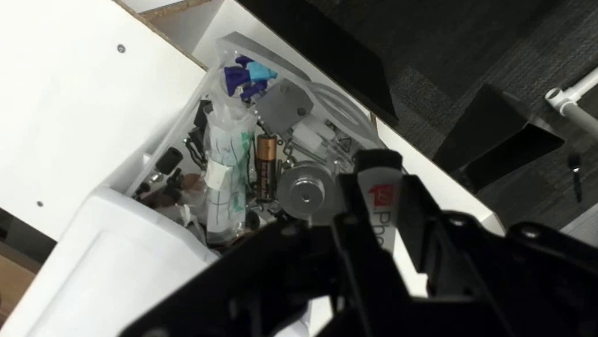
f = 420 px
What's the depth to the point at (302, 229), in centimetres?
Its depth is about 12.0cm.
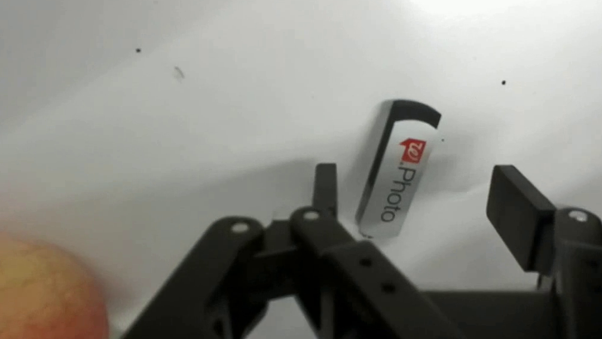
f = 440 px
What's the depth to the point at (565, 244), in centimetres?
Its depth is about 9.7cm.
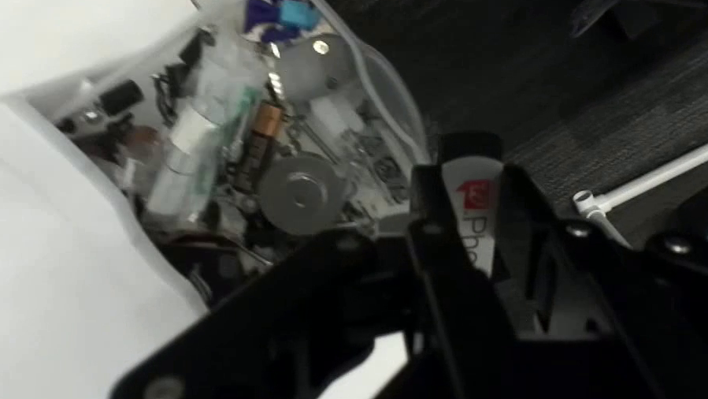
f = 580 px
What's the depth to the point at (109, 337), in centimetres?
Its depth is about 28.1cm.
